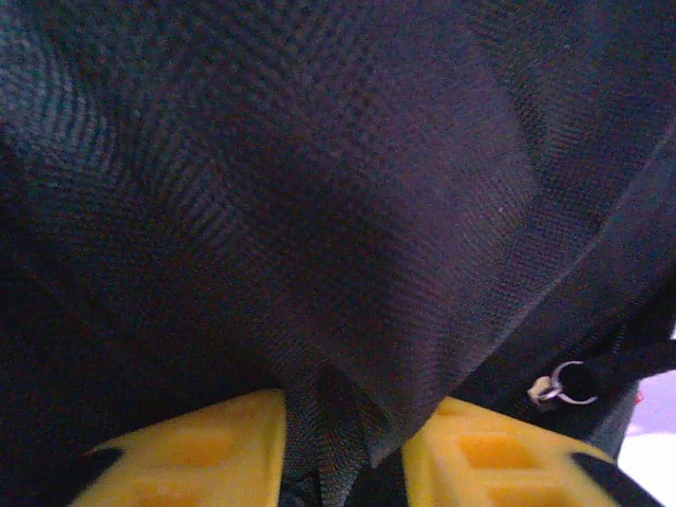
Say how far the point at <198, 287> is from the point at <471, 342>. (in cm)
4.8cm
The point at <202, 443> to the point at <128, 302>, how far in cm?
2.7cm
Guess how far the point at <30, 99> is from the lens. (in cm)
4.7cm
Guess how far the point at <471, 342> is from the lens. (in cm)
7.4cm
How far from the camera would you say the point at <202, 443> is in cm?
7.0cm
Tell me how far into the scene the point at <128, 302> sits, measured from the camera. (in cm)
6.6cm
